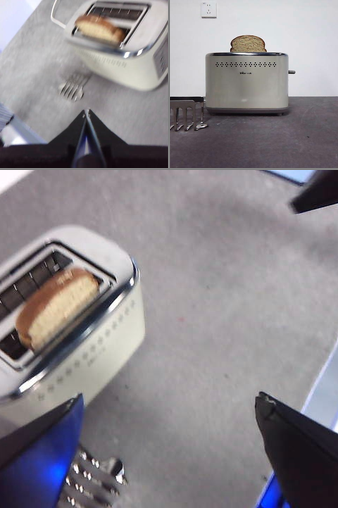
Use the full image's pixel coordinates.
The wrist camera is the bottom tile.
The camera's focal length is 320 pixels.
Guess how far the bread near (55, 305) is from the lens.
Maybe 0.331 m.
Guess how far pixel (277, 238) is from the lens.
Maybe 0.681 m.
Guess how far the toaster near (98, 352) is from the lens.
Maybe 0.414 m.
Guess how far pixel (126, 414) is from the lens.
Maybe 0.504 m.
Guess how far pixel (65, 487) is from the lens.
Maybe 0.454 m.
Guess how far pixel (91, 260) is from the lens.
Maybe 0.420 m.
